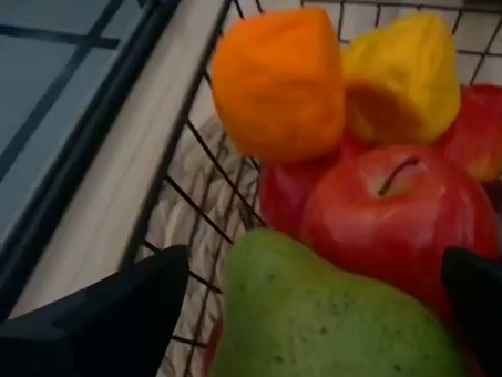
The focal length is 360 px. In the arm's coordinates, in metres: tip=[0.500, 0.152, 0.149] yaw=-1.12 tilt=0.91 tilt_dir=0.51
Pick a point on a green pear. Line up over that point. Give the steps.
Green pear: pixel (333, 326)
Spot straight below the gripper: (322, 265)
Error right in the image ≈ 0.002 m
Error up in the image ≈ -0.021 m
Image right, in the arm's axes = (cos(yaw), sin(yaw)) = (cos(-1.12), sin(-1.12)) = (0.436, -0.900)
Image up, in the arm's axes = (-sin(yaw), cos(yaw)) = (0.900, 0.436)
Move = error right × image right + error up × image up = 0.002 × (0.436, -0.900) + (-0.021) × (0.900, 0.436) = (-0.018, -0.011) m
Target = tip + move = (0.500, 0.152) + (-0.018, -0.011) = (0.482, 0.141) m
Length of the move = √((-0.018)² + (-0.011)²) = 0.021 m
Already lined up (within 0.02 m)? 0.021 ≥ 0.02, so no
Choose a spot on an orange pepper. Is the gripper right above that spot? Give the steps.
Orange pepper: pixel (278, 81)
Spot straight below the gripper: (322, 265)
Error right in the image ≈ -0.014 m
Error up in the image ≈ 0.077 m
Image right, in the arm's axes = (cos(yaw), sin(yaw)) = (cos(-1.12), sin(-1.12)) = (0.436, -0.900)
Image up, in the arm's axes = (-sin(yaw), cos(yaw)) = (0.900, 0.436)
Move = error right × image right + error up × image up = -0.014 × (0.436, -0.900) + 0.077 × (0.900, 0.436) = (0.063, 0.046) m
Target = tip + move = (0.500, 0.152) + (0.063, 0.046) = (0.563, 0.198) m
Length of the move = √(0.063² + 0.046²) = 0.078 m
Lined up (within 0.02 m)? 0.078 ≥ 0.02, so no
